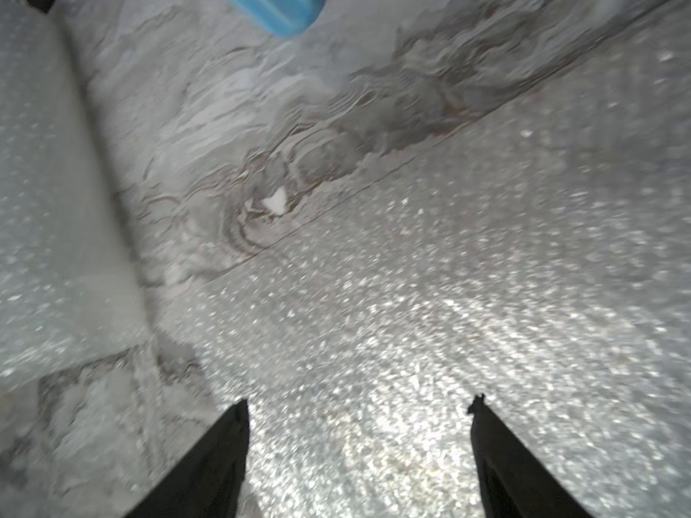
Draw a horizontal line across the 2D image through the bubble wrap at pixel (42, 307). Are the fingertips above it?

no

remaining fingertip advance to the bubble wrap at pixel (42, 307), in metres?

0.12 m

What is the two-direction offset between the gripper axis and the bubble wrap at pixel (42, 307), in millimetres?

240 mm left and 47 mm down

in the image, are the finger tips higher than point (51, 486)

yes

